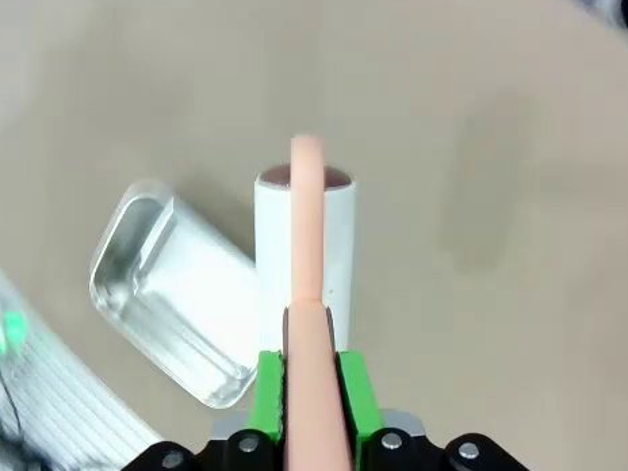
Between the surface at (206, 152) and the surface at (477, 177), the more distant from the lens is the surface at (206, 152).
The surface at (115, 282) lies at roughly 18.1 inches from the camera.
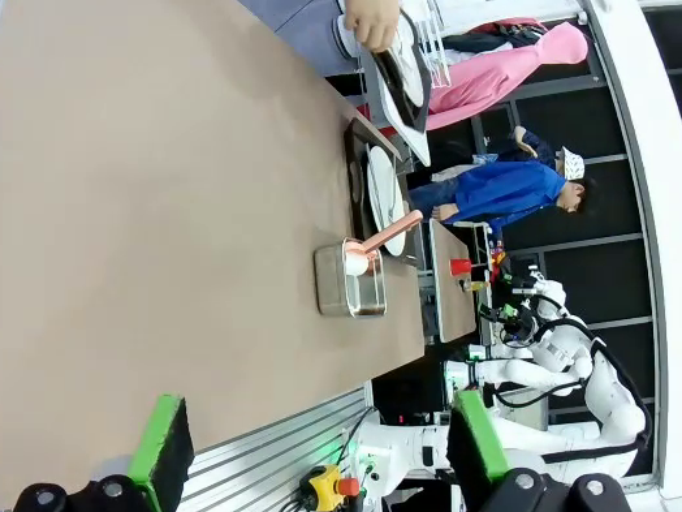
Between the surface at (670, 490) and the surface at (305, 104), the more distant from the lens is the surface at (670, 490).
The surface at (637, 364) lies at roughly 159.9 inches from the camera.
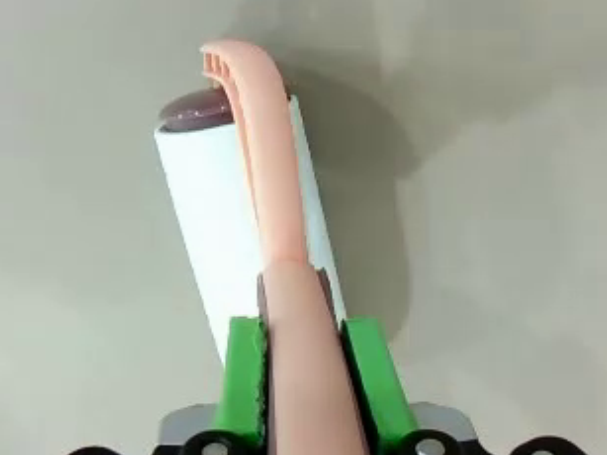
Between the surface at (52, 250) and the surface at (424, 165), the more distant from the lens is the surface at (52, 250).
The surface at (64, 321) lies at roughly 12.6 inches from the camera.
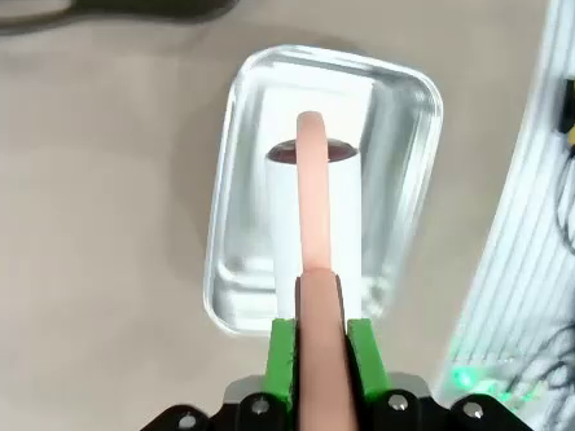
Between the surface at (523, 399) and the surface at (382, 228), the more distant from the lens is the surface at (523, 399).
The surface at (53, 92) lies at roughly 10.6 inches from the camera.
